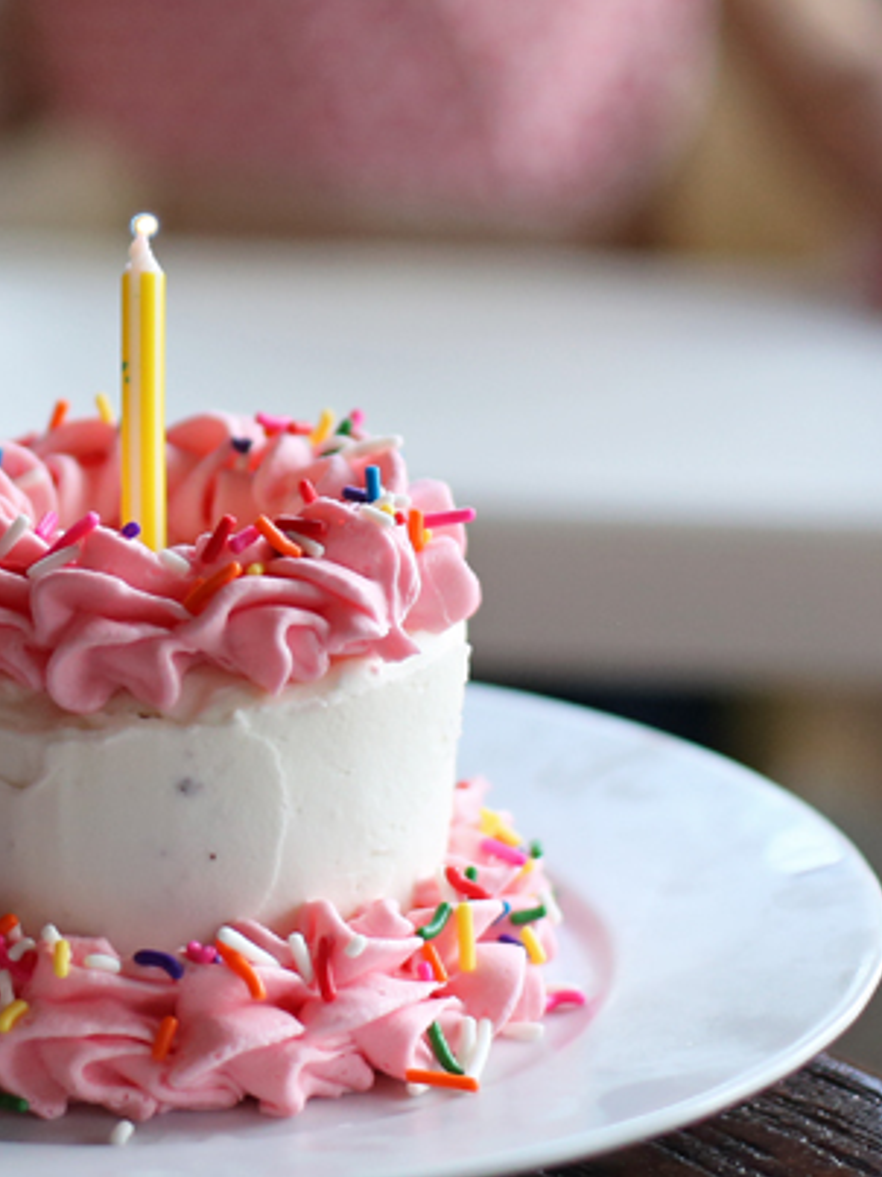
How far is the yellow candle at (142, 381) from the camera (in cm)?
59.5
